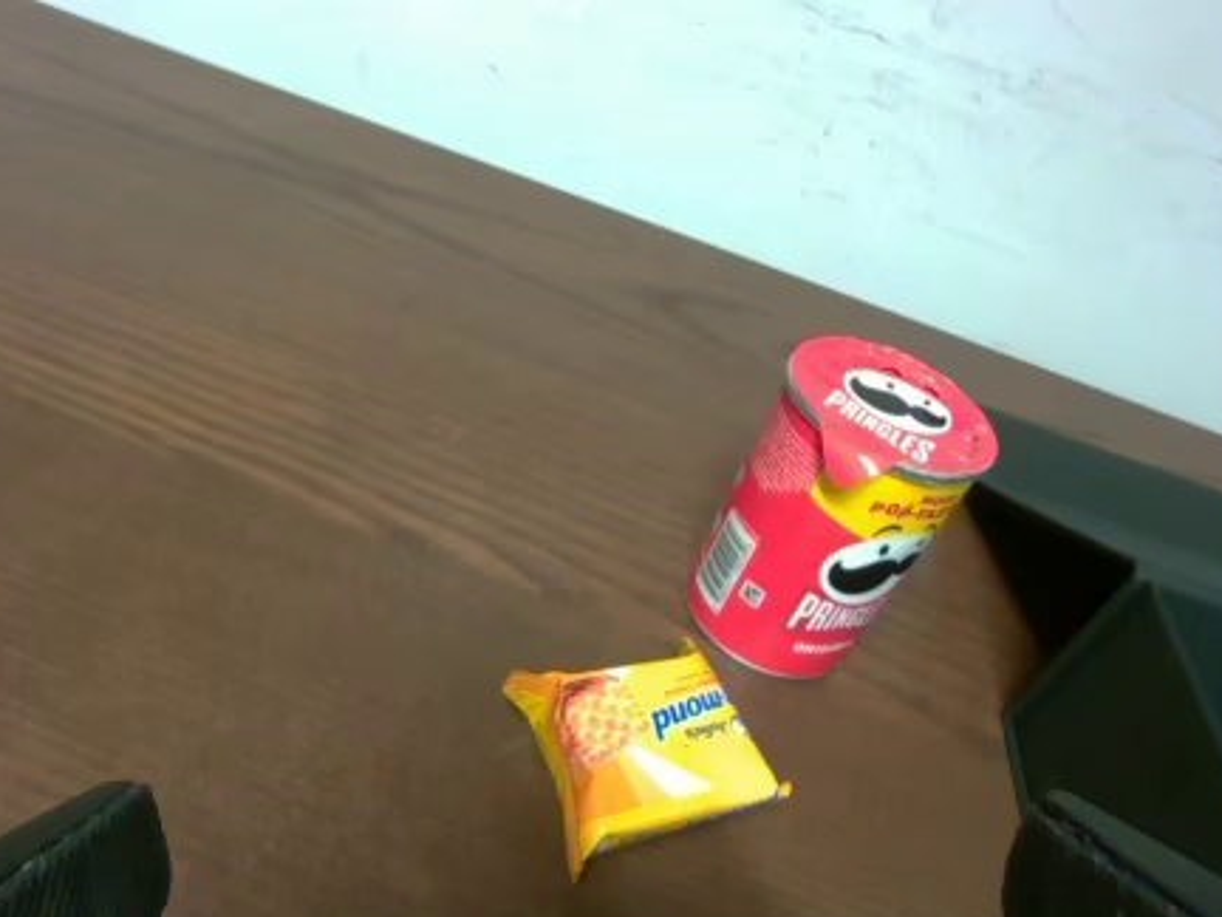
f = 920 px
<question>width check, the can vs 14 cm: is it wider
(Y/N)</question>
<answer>N</answer>
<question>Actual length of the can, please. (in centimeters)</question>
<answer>11.9</answer>
